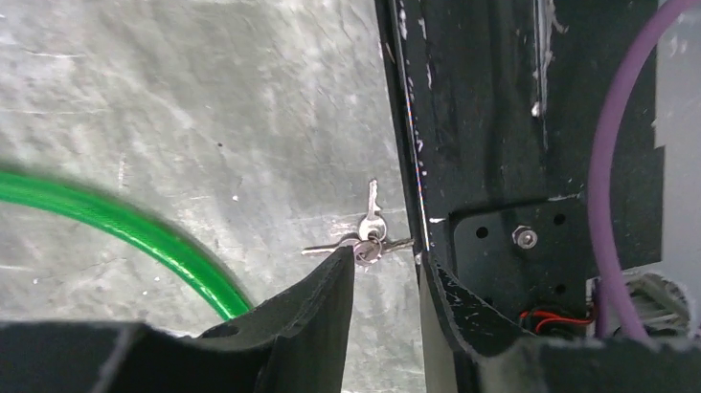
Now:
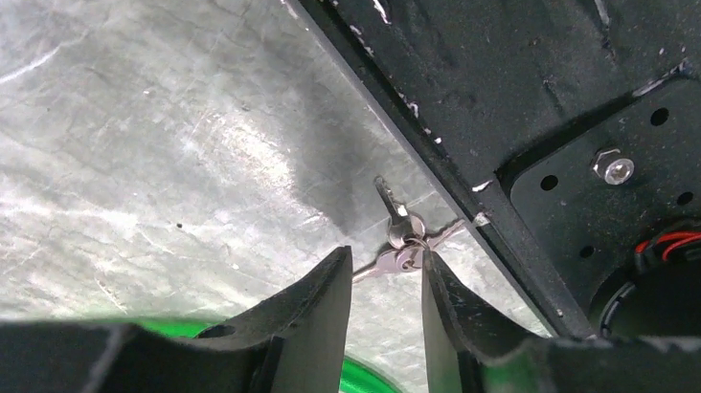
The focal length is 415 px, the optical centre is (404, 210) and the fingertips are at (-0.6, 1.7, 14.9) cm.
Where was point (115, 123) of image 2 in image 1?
[234, 57]
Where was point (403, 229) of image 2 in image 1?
[371, 227]
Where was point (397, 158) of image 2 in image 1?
[393, 173]
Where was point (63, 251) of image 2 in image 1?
[120, 120]
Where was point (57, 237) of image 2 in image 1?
[126, 108]
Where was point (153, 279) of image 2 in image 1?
[166, 177]
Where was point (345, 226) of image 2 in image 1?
[332, 205]
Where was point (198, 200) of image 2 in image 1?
[247, 134]
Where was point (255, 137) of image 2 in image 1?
[313, 111]
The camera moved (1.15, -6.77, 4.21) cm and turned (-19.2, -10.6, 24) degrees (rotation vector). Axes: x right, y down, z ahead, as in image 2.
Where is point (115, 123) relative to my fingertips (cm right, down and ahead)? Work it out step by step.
In image 1: (234, 57)
Lens distortion: small
Corrected for the turn = (234, 57) rotated by (19.2, 10.6, -24) degrees = (216, -24)
Parallax in y = -24 - 123 = -147 px
Pixels from centre = -24 - 210 = -234 px
Depth = (focal length × move down - pixels from centre × move ahead) / parallax = (415 × (-6.77) - (-234) × 4.21) / (-147) = (-2809.55 - (-985.14)) / (-147) = -1824.41 / (-147) = 12.4 cm
Right of the camera ≈ -8.8 cm
Down from the camera ≈ -2.6 cm
Offset = (right, down, depth) - fingertips = (-8.8, -2.6, 12.4) - (-0.6, 1.7, 14.9) = (-8.2, -4.3, -2.5) cm
Is that point where the fingertips would close? no
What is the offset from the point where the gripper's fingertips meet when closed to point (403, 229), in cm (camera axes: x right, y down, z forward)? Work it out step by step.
In image 1: (371, 227)
Lens distortion: small
Corrected for the turn = (371, 227) rotated by (19.2, 10.6, -24) degrees = (427, 84)
Parallax in y = 84 - 229 = -145 px
Pixels from centre = 84 - 210 = -126 px
Depth = (focal length × move down - pixels from centre × move ahead) / parallax = (415 × (-6.77) - (-126) × 4.21) / (-145) = (-2809.55 - (-530.46)) / (-145) = -2279.09 / (-145) = 15.7 cm
Right of the camera = (x - centre x) × depth / focal length = (403 - 404) × 15.7 / 415 = 0.0 cm
Down from the camera = (y - centre y) × depth / focal length = (229 - 210) × 15.7 / 415 = 0.7 cm
Offset = (right, down, depth) - fingertips = (0.0, 0.7, 15.7) - (-0.6, 1.7, 14.9) = (0.6, -1.0, 0.8) cm
Is that point where the fingertips would close? maybe
